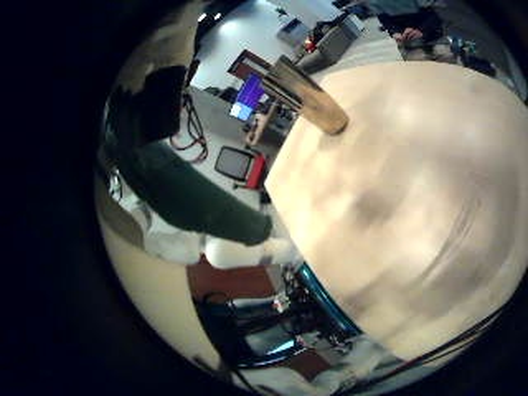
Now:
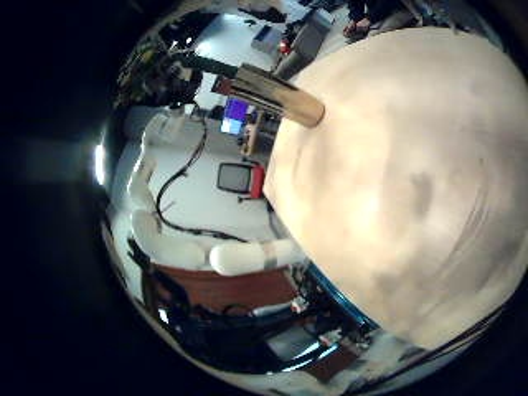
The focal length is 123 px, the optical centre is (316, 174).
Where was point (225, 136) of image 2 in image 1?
[232, 119]
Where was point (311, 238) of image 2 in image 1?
[311, 243]
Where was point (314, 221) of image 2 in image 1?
[317, 228]
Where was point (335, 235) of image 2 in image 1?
[338, 244]
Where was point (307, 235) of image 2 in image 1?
[308, 239]
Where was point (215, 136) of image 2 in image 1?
[222, 117]
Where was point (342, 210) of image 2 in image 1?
[349, 223]
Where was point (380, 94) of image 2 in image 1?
[406, 122]
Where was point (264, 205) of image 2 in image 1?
[258, 195]
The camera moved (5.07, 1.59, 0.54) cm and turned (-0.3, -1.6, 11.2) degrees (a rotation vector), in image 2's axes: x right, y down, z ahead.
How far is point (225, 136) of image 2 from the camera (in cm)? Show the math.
Match in image 1: (232, 119)
Lens distortion: too large to triangulate
Depth ≈ 195.5 cm
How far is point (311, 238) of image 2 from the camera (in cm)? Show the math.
Match in image 1: (311, 243)
Lens distortion: too large to triangulate
Depth ≈ 34.3 cm
